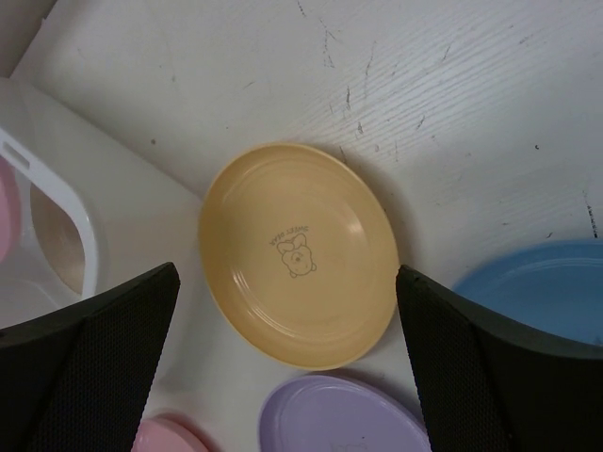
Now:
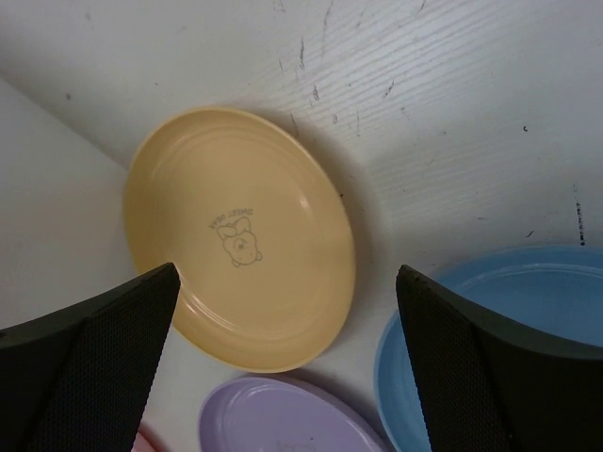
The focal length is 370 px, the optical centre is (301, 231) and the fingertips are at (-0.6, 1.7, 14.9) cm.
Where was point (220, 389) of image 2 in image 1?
[281, 388]
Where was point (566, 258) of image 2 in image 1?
[583, 252]
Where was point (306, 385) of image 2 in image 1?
[358, 382]
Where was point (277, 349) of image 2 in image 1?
[331, 349]
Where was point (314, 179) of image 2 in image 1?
[361, 197]
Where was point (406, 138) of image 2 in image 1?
[437, 160]
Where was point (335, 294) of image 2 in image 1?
[381, 297]
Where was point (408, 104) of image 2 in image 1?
[437, 133]
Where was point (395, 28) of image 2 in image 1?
[423, 75]
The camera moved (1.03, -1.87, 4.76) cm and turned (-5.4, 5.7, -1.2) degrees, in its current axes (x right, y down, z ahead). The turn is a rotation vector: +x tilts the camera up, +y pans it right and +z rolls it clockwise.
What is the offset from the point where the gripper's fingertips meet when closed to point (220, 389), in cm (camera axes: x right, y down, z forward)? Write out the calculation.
Same point in image 1: (281, 388)
Lens distortion: small
Without the rotation = (281, 388) rotated by (5.4, -5.7, 1.2) degrees = (242, 349)
Disparity in y = 349 - 389 = -40 px
Pixels from centre = 349 - 231 = 118 px
Depth = (focal length * move down - pixels from centre * move ahead) / disparity = (370 * (-1.87) - 118 * 4.76) / (-40) = (-691.9 - 561.68) / (-40) = -1253.58 / (-40) = 31.3 cm
Right of the camera = (x - centre x) * depth / focal length = (220 - 301) * 31.3 / 370 = -6.9 cm
Down from the camera = (y - centre y) * depth / focal length = (389 - 231) * 31.3 / 370 = 13.4 cm
From the fingertips = (right, down, depth) - fingertips = (-6.9, 13.4, 31.3) - (-0.6, 1.7, 14.9) = (-6.3, 11.7, 16.4) cm
If I closed now, would that point be between the fingertips? no
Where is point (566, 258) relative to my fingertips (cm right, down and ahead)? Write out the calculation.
Same point in image 1: (583, 252)
Lens distortion: small
Without the rotation = (583, 252) rotated by (5.4, -5.7, 1.2) degrees = (528, 222)
Disparity in x = 528 - 566 = -38 px
Pixels from centre = 528 - 301 = 227 px
Depth = (focal length * move right - pixels from centre * move ahead) / disparity = (370 * 1.03 - 227 * 4.76) / (-38) = (381.1 - 1080.52) / (-38) = -699.42 / (-38) = 18.4 cm
Right of the camera ≈ 13.4 cm
Down from the camera ≈ 1.4 cm
From the fingertips = (right, down, depth) - fingertips = (13.4, 1.4, 18.4) - (-0.6, 1.7, 14.9) = (14.0, -0.3, 3.5) cm
If I closed now, would that point be between the fingertips? no
